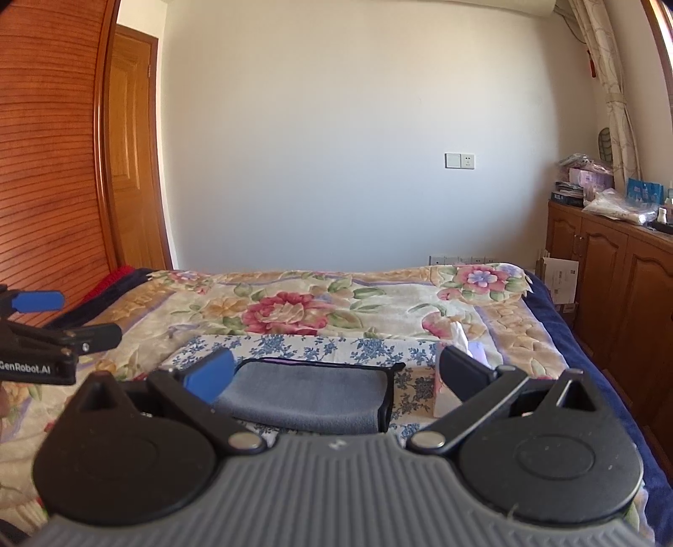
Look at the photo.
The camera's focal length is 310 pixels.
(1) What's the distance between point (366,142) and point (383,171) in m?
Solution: Roughly 0.20 meters.
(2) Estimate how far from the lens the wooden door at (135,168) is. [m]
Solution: Roughly 1.61 meters.
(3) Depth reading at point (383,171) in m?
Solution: Roughly 1.68 meters.
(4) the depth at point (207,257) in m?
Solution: Roughly 2.04 meters.
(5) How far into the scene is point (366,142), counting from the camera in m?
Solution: Roughly 1.64 meters.
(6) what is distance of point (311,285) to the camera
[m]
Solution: Roughly 1.05 meters.
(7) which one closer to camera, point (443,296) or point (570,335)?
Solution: Point (570,335).
